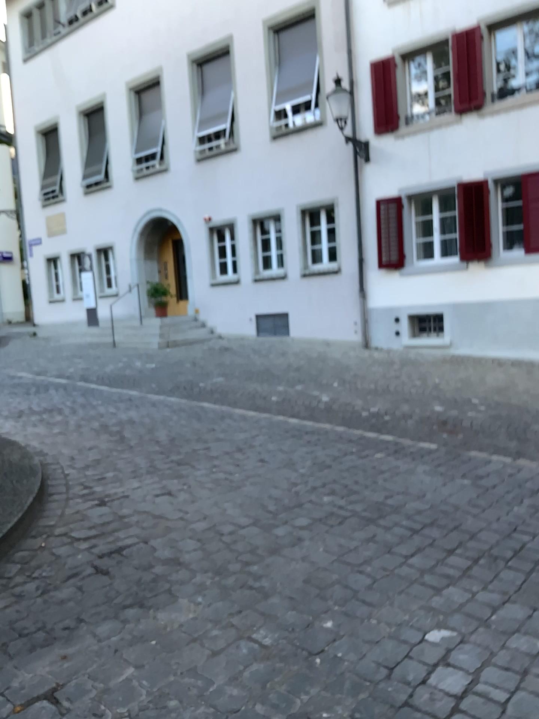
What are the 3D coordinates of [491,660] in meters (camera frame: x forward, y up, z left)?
(2.18, -1.11, -0.80)

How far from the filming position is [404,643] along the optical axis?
2.27m

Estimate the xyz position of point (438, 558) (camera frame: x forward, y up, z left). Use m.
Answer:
(3.00, -1.03, -0.84)

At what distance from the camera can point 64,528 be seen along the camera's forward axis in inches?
129

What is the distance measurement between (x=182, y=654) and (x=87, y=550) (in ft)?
3.38

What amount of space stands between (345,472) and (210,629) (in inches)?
93.4

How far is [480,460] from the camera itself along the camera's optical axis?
4816mm

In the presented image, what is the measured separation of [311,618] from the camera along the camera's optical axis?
243 cm

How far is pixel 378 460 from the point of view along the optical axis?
489 centimetres

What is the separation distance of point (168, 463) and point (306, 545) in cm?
179

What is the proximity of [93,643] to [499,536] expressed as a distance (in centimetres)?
219

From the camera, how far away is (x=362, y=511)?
3666 millimetres

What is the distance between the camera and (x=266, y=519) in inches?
138

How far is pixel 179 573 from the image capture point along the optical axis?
279 centimetres

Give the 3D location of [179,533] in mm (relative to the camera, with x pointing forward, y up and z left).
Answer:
(3252, -978, 476)

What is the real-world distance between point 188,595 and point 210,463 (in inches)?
83.2

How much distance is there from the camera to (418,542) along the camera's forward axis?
10.5 ft
